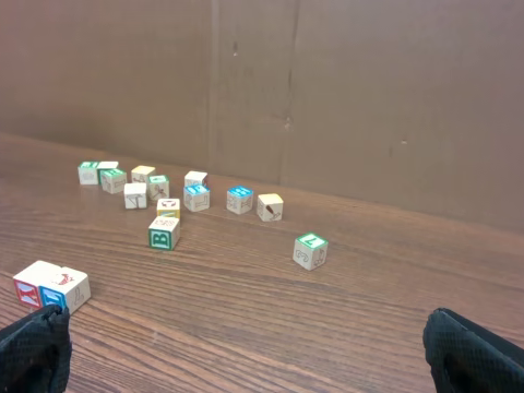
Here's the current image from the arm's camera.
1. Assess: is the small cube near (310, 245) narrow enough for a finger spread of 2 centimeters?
No
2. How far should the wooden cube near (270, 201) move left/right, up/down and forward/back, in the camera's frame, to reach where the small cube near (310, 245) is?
4.4 centimeters right, 5.0 centimeters down, 10.0 centimeters back
